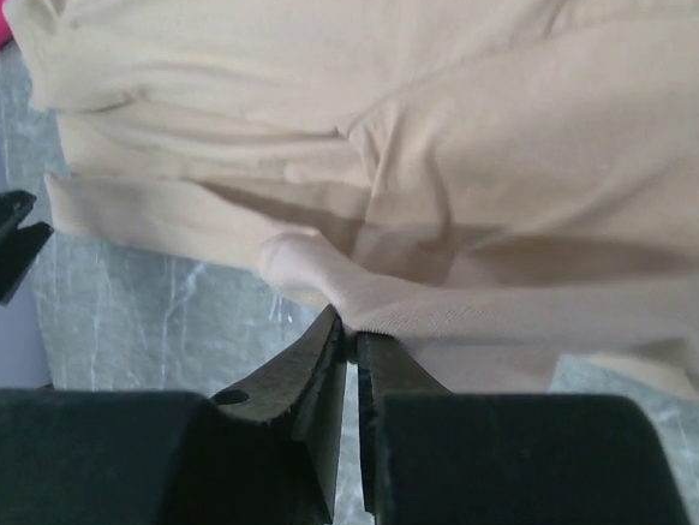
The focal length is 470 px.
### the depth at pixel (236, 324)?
Roughly 40.3 cm

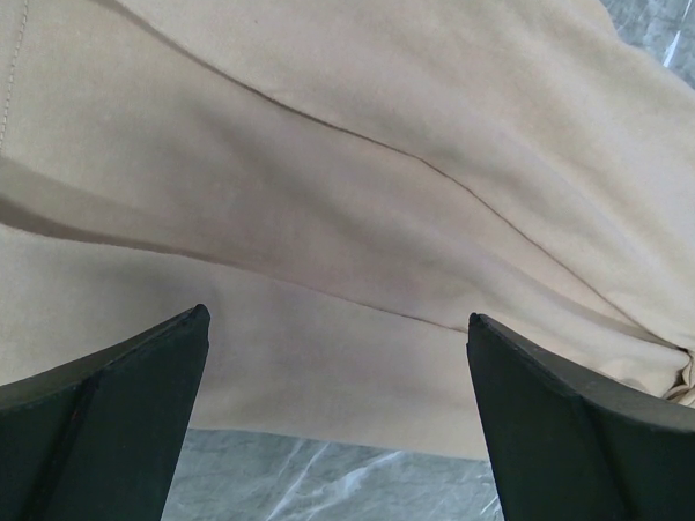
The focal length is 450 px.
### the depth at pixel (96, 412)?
Roughly 8.6 cm

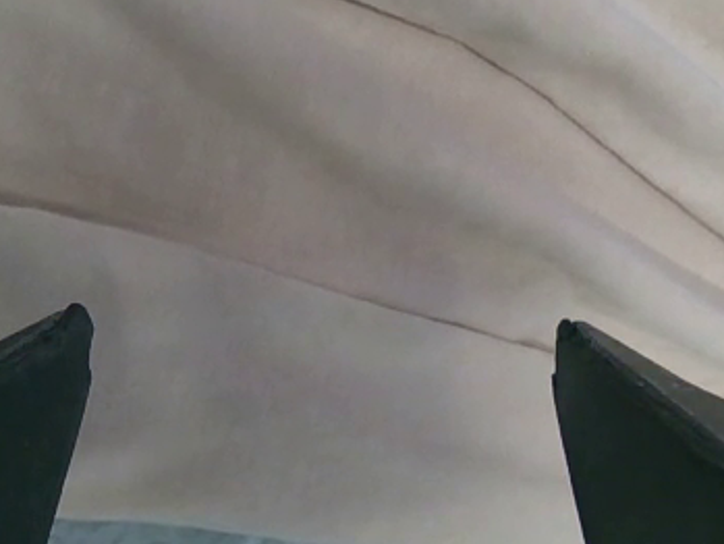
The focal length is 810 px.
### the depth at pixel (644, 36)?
Roughly 20.6 cm

